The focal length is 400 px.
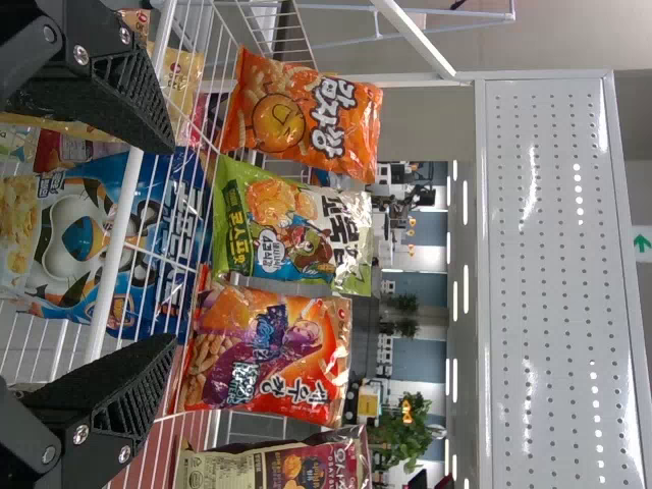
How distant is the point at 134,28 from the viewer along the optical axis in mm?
511

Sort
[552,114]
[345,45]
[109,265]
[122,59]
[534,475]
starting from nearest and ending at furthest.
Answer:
[122,59] → [109,265] → [534,475] → [552,114] → [345,45]

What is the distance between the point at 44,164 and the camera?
0.564m

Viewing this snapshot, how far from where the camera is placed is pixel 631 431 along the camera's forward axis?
447 mm

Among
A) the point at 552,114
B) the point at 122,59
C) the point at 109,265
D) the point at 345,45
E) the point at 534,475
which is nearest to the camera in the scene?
the point at 122,59

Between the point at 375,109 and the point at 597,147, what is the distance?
31.5 centimetres

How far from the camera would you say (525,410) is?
18.78 inches

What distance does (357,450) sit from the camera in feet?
1.661

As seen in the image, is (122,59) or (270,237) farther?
(270,237)

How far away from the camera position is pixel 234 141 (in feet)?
1.765

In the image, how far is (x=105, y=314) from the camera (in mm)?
333

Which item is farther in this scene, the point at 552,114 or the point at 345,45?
the point at 345,45

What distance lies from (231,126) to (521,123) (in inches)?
16.07

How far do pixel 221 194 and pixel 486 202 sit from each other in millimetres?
356

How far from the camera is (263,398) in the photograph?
476 mm

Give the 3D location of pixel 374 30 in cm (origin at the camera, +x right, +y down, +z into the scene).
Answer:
(20.8, -101.1, 189.7)

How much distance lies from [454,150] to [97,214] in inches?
83.16

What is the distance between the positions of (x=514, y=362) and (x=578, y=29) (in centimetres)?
185.9

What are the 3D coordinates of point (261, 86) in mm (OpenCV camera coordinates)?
(-94, -214, 547)

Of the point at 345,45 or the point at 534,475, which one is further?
the point at 345,45

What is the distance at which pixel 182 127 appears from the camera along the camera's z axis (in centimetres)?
58.0

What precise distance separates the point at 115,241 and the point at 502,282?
451mm

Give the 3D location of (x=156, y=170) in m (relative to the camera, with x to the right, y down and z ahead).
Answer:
(-0.233, -0.096, 0.535)
